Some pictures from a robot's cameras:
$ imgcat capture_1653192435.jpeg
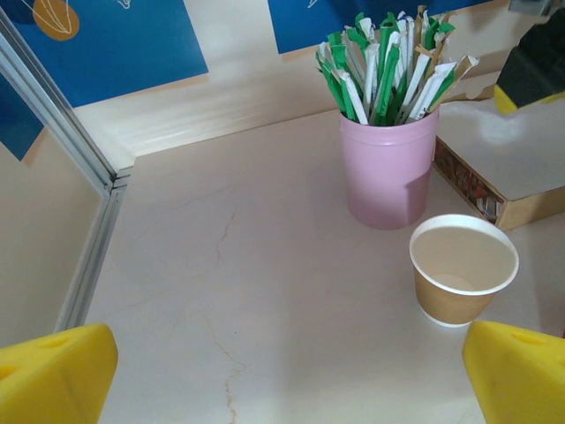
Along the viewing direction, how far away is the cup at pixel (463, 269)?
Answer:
approx. 15 in
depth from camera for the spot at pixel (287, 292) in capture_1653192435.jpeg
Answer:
approx. 16 in
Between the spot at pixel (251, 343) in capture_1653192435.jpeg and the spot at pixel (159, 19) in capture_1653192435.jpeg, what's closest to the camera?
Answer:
the spot at pixel (251, 343) in capture_1653192435.jpeg
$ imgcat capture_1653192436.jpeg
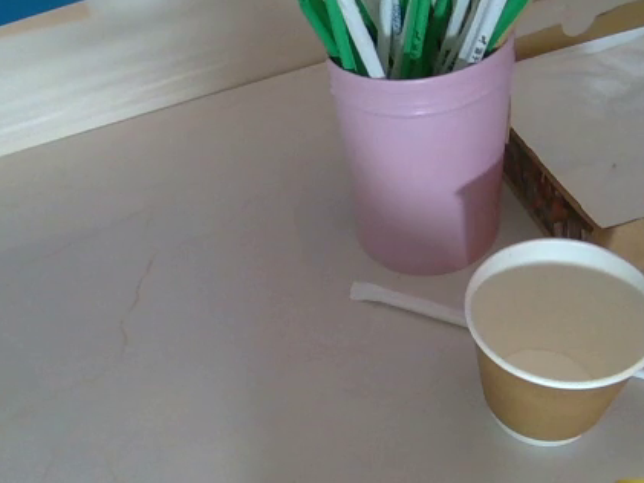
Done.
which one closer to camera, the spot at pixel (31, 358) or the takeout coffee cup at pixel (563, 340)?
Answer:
the takeout coffee cup at pixel (563, 340)
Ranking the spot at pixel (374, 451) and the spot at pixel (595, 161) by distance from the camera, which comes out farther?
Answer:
the spot at pixel (595, 161)
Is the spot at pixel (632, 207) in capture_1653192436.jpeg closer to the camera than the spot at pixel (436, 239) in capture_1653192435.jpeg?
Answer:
no
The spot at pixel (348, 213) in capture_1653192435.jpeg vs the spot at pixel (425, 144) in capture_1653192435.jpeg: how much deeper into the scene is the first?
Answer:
approx. 5 in
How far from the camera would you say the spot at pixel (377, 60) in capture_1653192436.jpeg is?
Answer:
approx. 13 in
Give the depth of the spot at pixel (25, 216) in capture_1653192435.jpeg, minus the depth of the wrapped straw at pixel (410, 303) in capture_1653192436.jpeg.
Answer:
3 in
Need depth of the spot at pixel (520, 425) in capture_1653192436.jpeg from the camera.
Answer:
approx. 13 in
